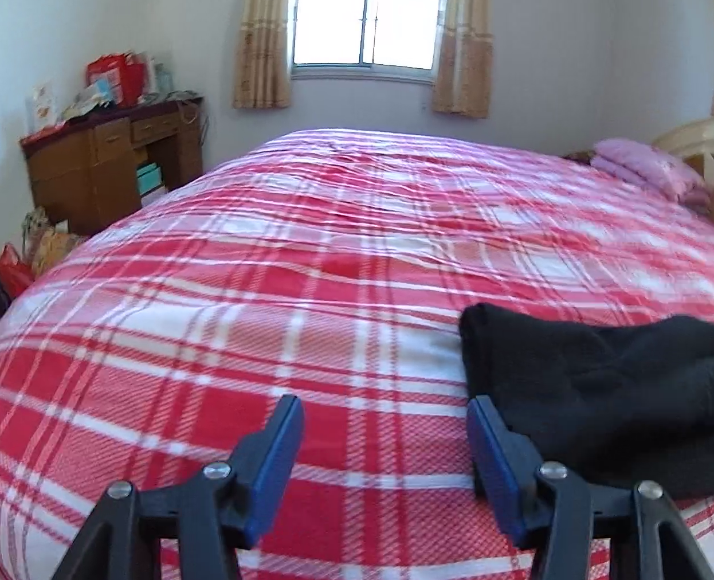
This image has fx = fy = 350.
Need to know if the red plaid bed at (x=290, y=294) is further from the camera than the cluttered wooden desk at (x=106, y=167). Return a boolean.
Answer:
False
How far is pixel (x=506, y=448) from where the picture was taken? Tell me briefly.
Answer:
The picture puts pixel (x=506, y=448) at a depth of 3.1 in.
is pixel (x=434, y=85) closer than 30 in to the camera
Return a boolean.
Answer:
False
